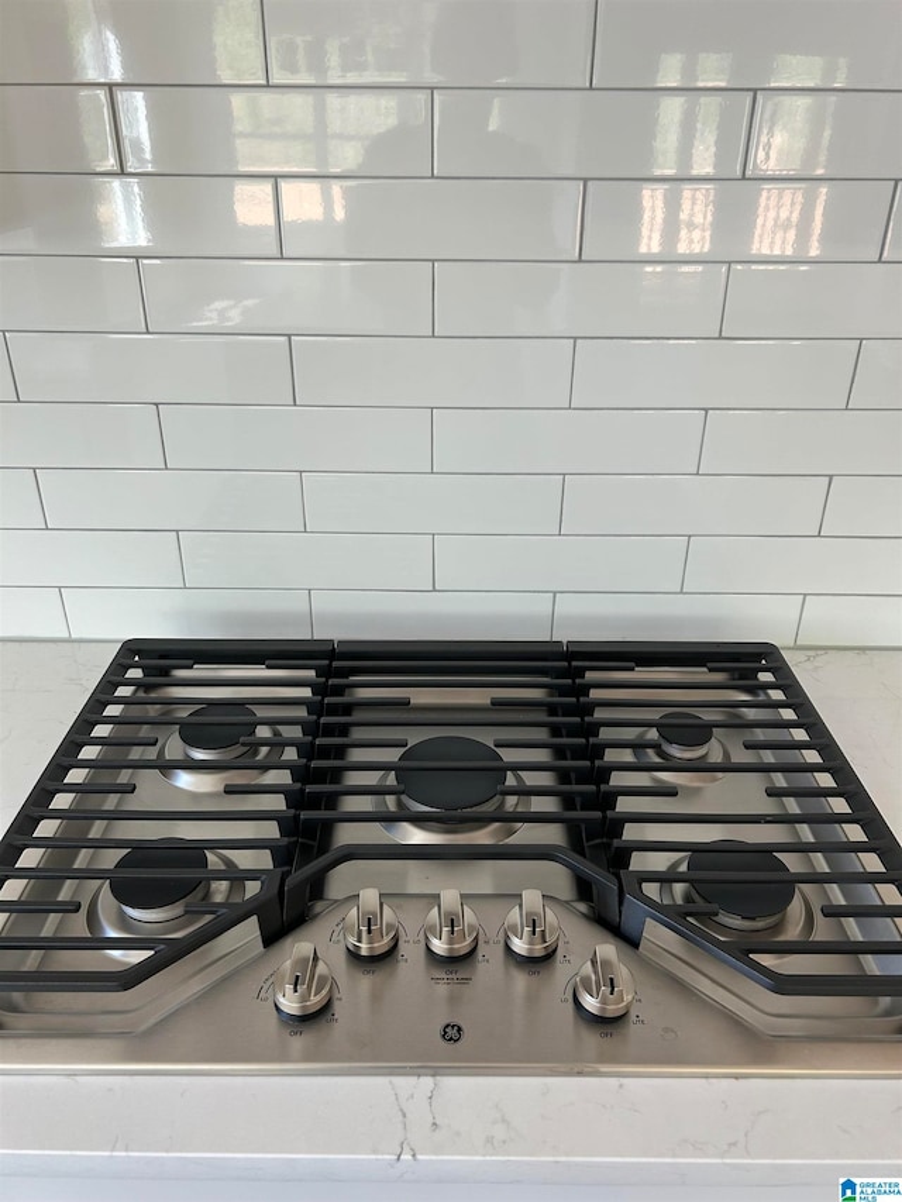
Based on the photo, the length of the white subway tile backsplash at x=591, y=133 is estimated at 1.0 feet.
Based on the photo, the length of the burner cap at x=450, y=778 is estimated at 0.4 feet.
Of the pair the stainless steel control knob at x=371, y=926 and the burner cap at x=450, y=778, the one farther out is the burner cap.
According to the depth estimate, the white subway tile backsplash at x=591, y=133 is 4.2 feet from the camera.
